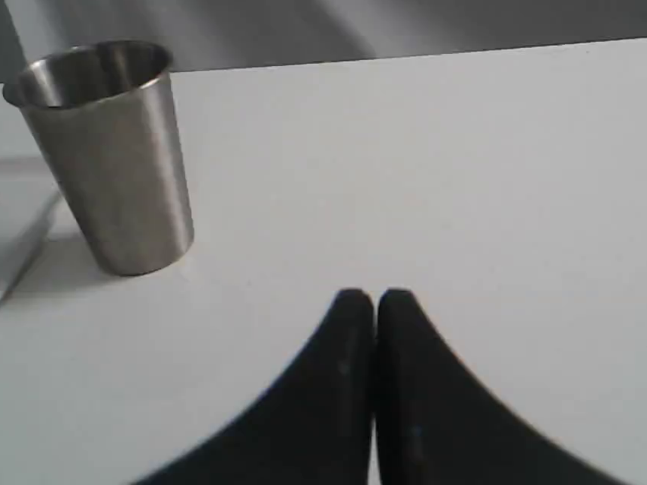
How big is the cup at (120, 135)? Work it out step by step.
Physical size ≈ 13.9 cm
Endpoints: (72, 49), (186, 250)
Apparent size = √((186 - 72)² + (250 - 49)²) = 231 px
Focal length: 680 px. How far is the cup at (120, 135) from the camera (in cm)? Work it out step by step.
Depth = focal length × physical size / apparent size = 680 × 13.9 / 231 = 40.9 cm
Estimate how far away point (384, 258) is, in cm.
42.7
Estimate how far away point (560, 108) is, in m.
0.600
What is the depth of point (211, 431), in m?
0.320
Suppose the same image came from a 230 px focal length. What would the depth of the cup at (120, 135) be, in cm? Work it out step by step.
Depth = focal length × physical size / apparent size = 230 × 13.9 / 231 = 13.8 cm
